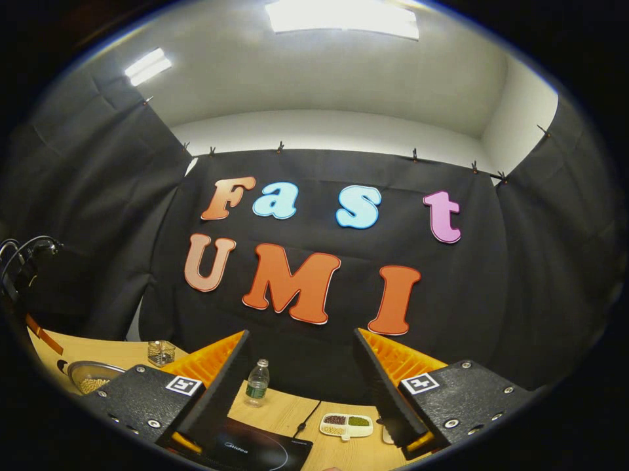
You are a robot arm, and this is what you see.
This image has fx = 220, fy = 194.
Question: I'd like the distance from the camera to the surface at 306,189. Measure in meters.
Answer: Approx. 0.926 m.

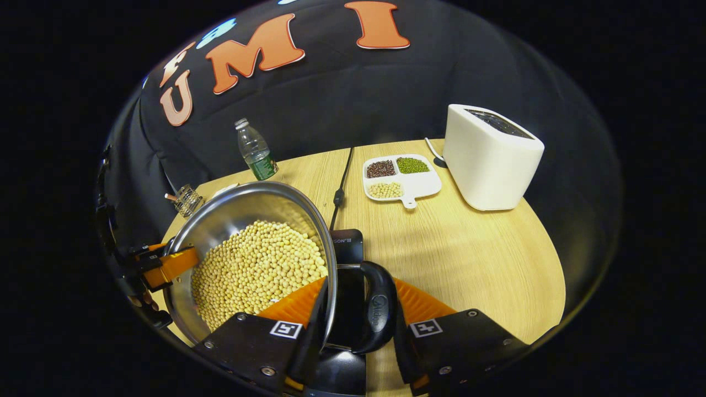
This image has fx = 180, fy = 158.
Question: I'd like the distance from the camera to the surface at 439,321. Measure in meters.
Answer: Approx. 0.065 m.

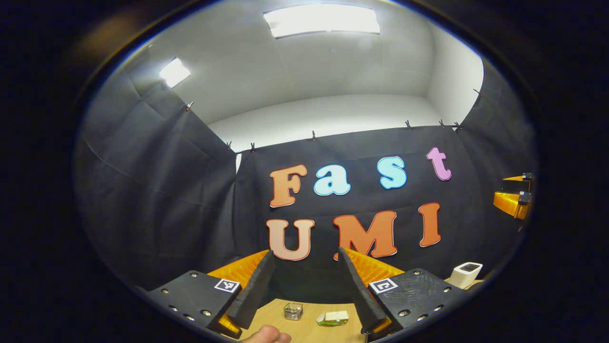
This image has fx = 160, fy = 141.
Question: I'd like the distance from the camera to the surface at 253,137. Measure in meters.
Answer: Approx. 2.287 m.

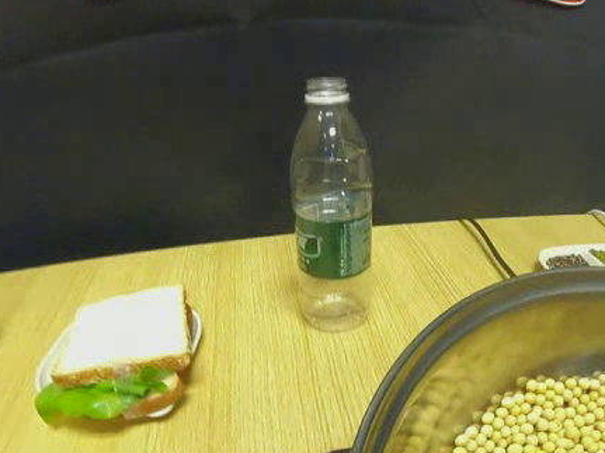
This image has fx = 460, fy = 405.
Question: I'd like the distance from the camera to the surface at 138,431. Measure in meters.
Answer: Approx. 0.261 m.

